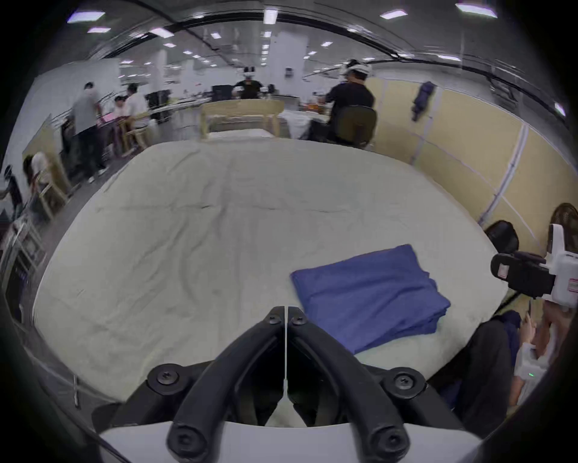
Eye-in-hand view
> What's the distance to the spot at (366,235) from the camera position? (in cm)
Maybe 40.0 centimeters.
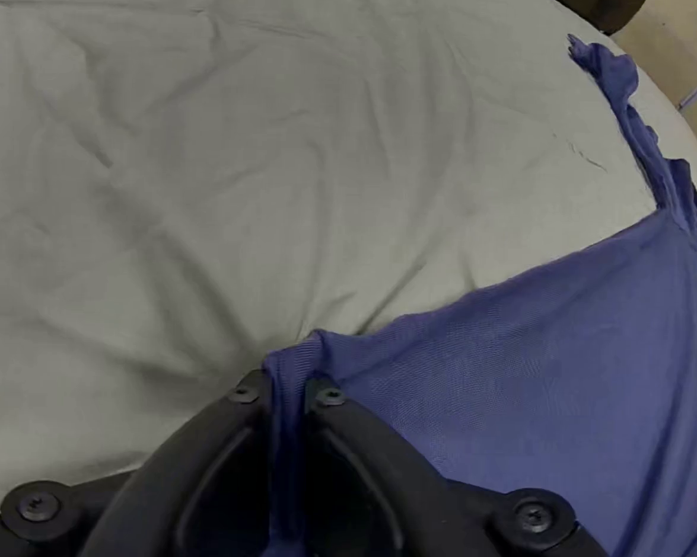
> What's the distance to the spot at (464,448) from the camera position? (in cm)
Maybe 14.6 centimeters.
